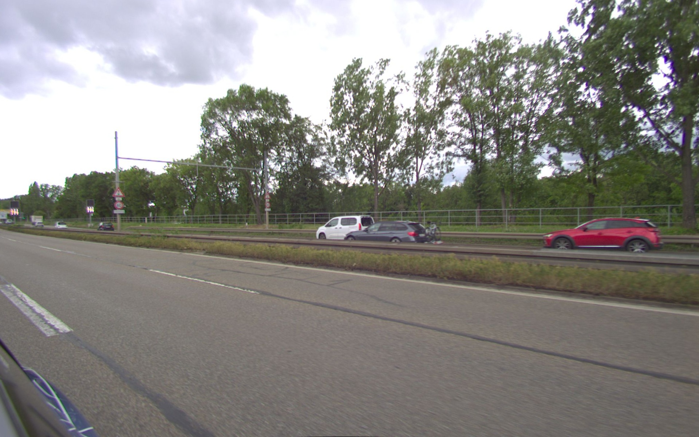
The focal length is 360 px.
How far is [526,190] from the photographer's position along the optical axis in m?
27.2

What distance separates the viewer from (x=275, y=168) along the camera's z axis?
5041cm

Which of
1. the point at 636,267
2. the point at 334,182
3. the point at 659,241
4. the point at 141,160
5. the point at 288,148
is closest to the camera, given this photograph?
the point at 636,267

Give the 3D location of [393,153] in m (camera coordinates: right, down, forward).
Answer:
(4.66, -5.82, 34.41)

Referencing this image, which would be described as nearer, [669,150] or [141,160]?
[669,150]

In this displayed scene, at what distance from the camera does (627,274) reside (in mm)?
6679

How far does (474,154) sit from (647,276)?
961 inches

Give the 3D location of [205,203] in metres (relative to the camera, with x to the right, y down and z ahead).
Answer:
(-22.32, -2.18, 58.59)

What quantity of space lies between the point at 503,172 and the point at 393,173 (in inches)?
506

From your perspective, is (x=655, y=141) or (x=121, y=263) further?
(x=655, y=141)

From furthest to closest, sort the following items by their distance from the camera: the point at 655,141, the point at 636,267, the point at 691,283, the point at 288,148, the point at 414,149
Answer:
the point at 288,148, the point at 414,149, the point at 655,141, the point at 636,267, the point at 691,283

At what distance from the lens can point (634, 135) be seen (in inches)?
727

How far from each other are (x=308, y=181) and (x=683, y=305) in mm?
38782

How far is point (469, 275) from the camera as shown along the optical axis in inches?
337

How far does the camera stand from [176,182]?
209ft

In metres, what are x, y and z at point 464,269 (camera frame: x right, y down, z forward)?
(2.87, 1.21, 8.65)

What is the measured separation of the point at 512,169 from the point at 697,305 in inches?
933

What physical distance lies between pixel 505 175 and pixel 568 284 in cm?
2122

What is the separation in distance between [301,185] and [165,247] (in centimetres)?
2289

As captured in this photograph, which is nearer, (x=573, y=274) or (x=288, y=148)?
(x=573, y=274)

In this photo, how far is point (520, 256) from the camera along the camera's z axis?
27.3ft

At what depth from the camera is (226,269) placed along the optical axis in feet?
35.9

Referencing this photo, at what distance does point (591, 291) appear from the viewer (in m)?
6.88
